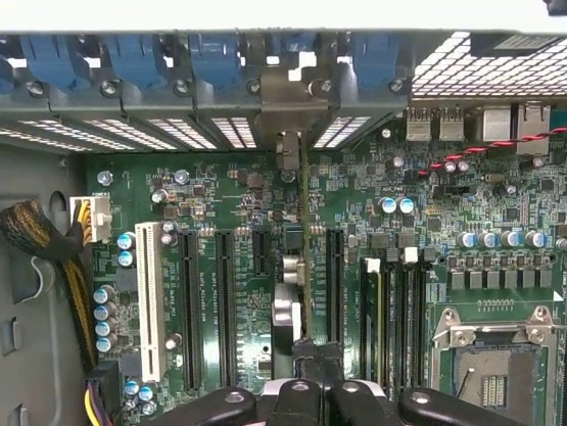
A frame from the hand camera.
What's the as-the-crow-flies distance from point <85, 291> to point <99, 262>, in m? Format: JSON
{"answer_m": 0.02}
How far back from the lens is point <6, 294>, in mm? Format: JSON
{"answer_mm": 166}
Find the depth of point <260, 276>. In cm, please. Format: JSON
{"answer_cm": 22}
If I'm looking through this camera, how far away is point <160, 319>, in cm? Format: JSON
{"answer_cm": 22}
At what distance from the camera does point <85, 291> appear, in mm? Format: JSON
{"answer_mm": 214}
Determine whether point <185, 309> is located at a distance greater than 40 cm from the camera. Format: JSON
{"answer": false}
